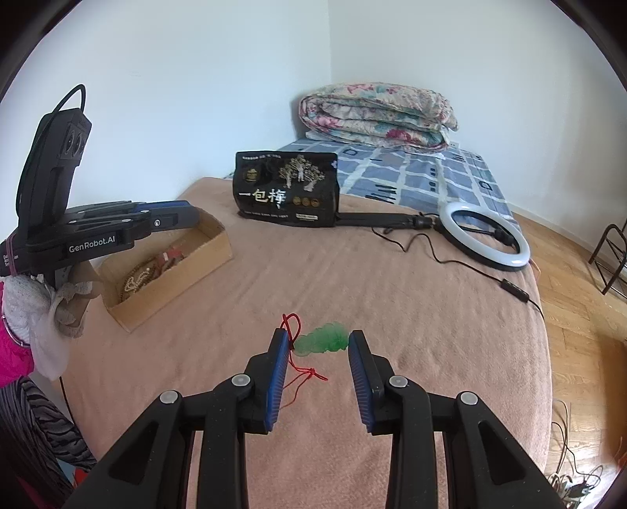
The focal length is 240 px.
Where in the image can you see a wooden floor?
(575, 336)

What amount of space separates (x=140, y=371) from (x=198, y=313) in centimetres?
13.8

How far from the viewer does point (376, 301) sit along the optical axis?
1.161ft

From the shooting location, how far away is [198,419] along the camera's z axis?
0.211ft

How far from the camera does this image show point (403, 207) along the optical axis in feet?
1.84

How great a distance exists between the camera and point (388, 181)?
708 millimetres

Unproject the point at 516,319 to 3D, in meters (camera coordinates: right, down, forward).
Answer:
(0.345, 0.081, 0.302)

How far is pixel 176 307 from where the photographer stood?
35.4cm

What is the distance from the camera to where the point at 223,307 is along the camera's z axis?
355 mm

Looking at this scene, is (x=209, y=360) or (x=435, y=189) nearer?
(x=209, y=360)

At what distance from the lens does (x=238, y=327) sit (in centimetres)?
32.7

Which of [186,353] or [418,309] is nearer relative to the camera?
[186,353]

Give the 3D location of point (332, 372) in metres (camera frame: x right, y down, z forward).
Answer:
(0.021, 0.123, 0.276)

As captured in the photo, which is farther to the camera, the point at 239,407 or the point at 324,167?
the point at 324,167

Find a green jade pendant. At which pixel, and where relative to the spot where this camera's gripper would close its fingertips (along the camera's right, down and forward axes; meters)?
[322,342], offset (0.003, -0.001, -0.010)

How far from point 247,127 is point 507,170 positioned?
154.2cm

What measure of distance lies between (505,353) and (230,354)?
399 millimetres

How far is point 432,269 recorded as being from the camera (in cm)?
39.9

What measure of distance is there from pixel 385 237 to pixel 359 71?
137.0cm
